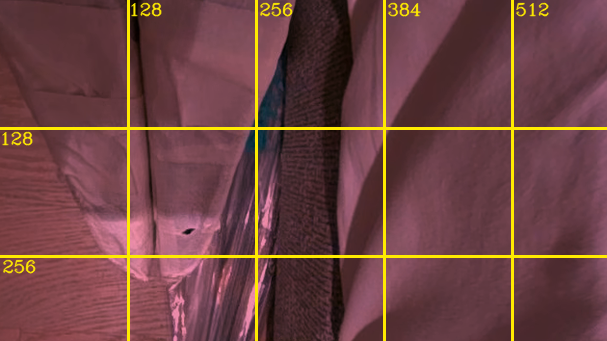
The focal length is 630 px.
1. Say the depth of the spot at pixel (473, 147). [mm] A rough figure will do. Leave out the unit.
204
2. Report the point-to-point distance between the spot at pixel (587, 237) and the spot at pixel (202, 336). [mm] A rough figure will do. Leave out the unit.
520
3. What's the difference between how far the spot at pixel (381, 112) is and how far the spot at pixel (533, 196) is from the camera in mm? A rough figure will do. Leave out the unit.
112
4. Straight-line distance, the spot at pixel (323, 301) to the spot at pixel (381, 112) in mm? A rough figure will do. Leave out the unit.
129
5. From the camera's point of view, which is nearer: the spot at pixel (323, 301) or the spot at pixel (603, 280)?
spot at pixel (603, 280)
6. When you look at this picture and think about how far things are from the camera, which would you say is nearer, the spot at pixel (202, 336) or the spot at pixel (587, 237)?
spot at pixel (587, 237)
